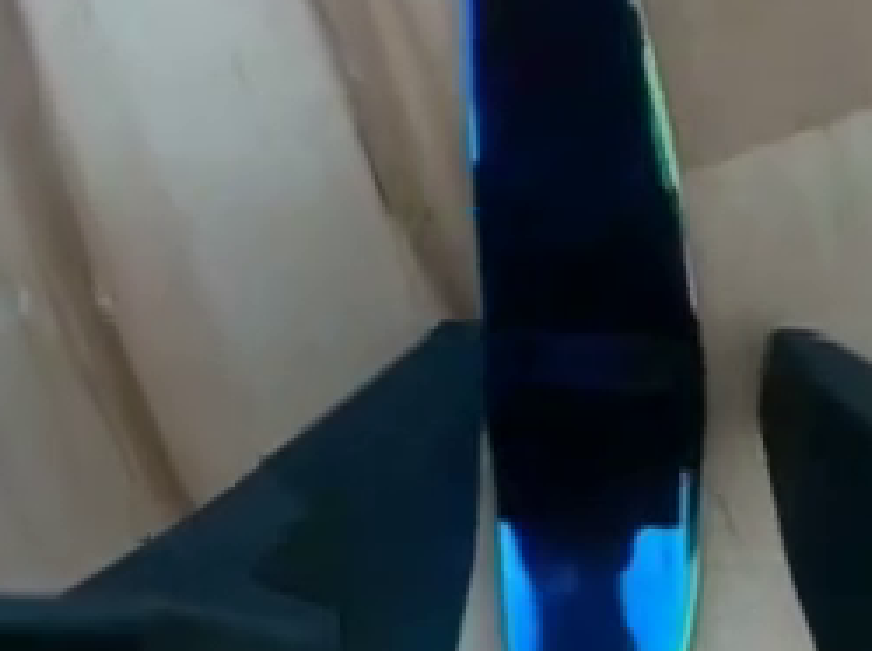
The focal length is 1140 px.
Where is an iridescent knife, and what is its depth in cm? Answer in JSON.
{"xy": [576, 180], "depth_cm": 7.7}
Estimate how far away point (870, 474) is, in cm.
7.2
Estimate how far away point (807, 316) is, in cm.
8.0
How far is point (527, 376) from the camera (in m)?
0.079
